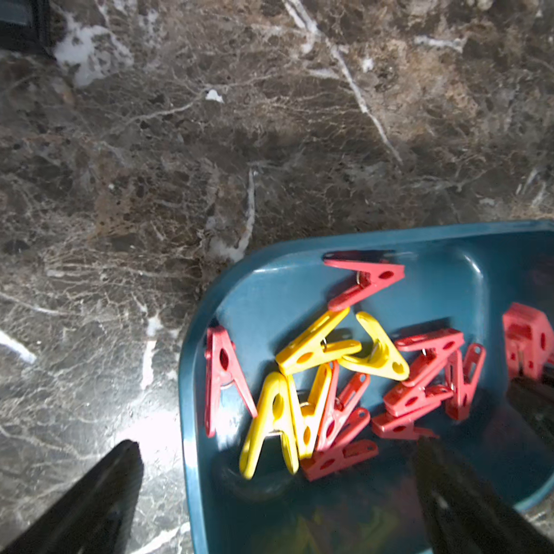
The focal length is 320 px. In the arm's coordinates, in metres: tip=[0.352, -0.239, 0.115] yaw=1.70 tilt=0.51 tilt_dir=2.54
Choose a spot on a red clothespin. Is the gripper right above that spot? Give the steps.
Red clothespin: at (223, 368)
Where the gripper would land: (220, 357)
Error right in the image ≈ 0.002 m
Error up in the image ≈ -0.006 m
Image right, in the arm's axes = (cos(yaw), sin(yaw)) = (cos(1.70), sin(1.70)) = (-0.129, 0.992)
Image up, in the arm's axes = (-sin(yaw), cos(yaw)) = (-0.992, -0.129)
Move = error right · image right + error up · image up = 0.002 · (-0.129, 0.992) + (-0.006) · (-0.992, -0.129) = (0.006, 0.003) m
Goal = tip + move = (0.352, -0.239) + (0.006, 0.003) = (0.358, -0.236) m
Length of the move = √(0.006² + 0.003²) = 0.007 m
Lined up (within 0.02 m)? 0.007 < 0.02, so yes
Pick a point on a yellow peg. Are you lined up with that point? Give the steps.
Yellow peg: at (304, 354)
Where the gripper would land: (220, 357)
Error right in the image ≈ 0.054 m
Error up in the image ≈ -0.006 m
Image right, in the arm's axes = (cos(yaw), sin(yaw)) = (cos(1.70), sin(1.70)) = (-0.129, 0.992)
Image up, in the arm's axes = (-sin(yaw), cos(yaw)) = (-0.992, -0.129)
Move = error right · image right + error up · image up = 0.054 · (-0.129, 0.992) + (-0.006) · (-0.992, -0.129) = (-0.001, 0.054) m
Goal = tip + move = (0.352, -0.239) + (-0.001, 0.054) = (0.351, -0.185) m
Length of the move = √((-0.001)² + 0.054²) = 0.054 m
Lined up (within 0.02 m)? 0.054 ≥ 0.02, so no
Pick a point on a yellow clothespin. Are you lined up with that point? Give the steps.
Yellow clothespin: at (386, 364)
Where the gripper would land: (220, 357)
Error right in the image ≈ 0.109 m
Error up in the image ≈ -0.016 m
Image right, in the arm's axes = (cos(yaw), sin(yaw)) = (cos(1.70), sin(1.70)) = (-0.129, 0.992)
Image up, in the arm's axes = (-sin(yaw), cos(yaw)) = (-0.992, -0.129)
Move = error right · image right + error up · image up = 0.109 · (-0.129, 0.992) + (-0.016) · (-0.992, -0.129) = (0.002, 0.110) m
Goal = tip + move = (0.352, -0.239) + (0.002, 0.110) = (0.354, -0.129) m
Length of the move = √(0.002² + 0.110²) = 0.110 m
Lined up (within 0.02 m)? 0.110 ≥ 0.02, so no
